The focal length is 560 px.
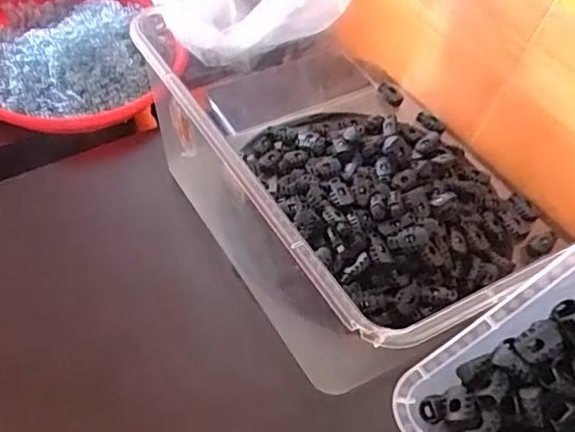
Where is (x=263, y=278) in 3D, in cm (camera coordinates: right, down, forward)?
(-2.1, 5.1, 44.8)

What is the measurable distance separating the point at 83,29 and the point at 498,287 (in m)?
0.448

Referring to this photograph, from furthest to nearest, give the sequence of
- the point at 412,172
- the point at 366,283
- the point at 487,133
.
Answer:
the point at 487,133, the point at 412,172, the point at 366,283

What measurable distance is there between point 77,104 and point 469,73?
0.364 m

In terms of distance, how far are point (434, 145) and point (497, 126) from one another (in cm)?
7.0

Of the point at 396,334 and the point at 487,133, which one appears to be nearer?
the point at 396,334

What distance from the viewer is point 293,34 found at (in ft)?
1.903

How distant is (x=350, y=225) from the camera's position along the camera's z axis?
45.0cm

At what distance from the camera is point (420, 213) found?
1.548 ft

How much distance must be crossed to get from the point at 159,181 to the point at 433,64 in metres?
0.284

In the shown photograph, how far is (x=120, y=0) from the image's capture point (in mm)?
624

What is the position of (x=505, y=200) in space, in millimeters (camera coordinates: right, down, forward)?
(181, -9, 529)

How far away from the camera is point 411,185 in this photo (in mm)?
495

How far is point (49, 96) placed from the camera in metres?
0.525

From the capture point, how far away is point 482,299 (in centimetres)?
30.1

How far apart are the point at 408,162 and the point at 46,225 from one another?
1.072ft

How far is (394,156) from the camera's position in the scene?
1.661 ft

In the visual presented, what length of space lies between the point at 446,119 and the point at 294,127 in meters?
0.151

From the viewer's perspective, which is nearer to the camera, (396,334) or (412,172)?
(396,334)

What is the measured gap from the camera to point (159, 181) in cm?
51.5

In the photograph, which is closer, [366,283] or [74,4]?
[366,283]

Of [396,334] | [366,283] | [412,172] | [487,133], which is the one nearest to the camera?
[396,334]

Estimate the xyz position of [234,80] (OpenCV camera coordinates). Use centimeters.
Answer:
(-6.0, -13.9, 61.1)
